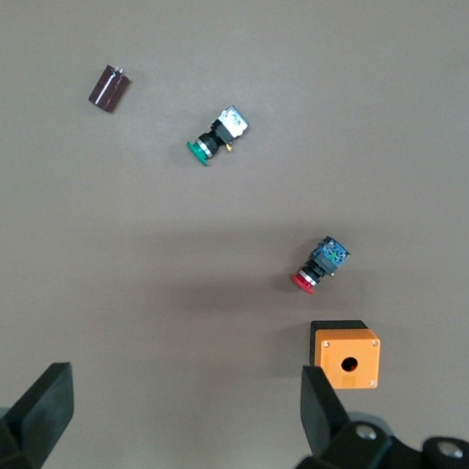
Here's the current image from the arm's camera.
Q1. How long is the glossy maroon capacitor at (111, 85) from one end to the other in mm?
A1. 53 millimetres

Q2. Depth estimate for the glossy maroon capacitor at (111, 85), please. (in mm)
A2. 486 millimetres

